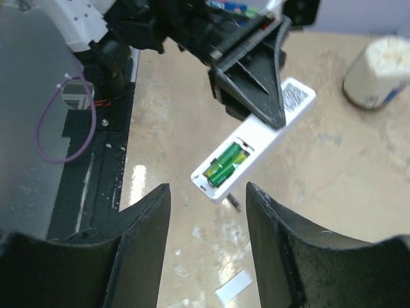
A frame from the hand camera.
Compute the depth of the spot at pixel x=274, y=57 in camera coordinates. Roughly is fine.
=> 0.25 m.
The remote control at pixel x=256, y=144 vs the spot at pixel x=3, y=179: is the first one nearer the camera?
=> Yes.
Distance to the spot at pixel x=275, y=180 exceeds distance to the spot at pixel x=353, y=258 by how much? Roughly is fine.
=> 0.46 m.
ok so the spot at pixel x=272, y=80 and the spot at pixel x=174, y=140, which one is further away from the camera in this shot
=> The spot at pixel x=174, y=140.
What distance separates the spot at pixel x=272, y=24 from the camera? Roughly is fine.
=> 0.26 m.
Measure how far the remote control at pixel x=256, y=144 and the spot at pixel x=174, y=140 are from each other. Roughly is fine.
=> 0.31 m.
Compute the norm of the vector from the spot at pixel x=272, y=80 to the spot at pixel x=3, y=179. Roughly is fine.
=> 0.49 m.
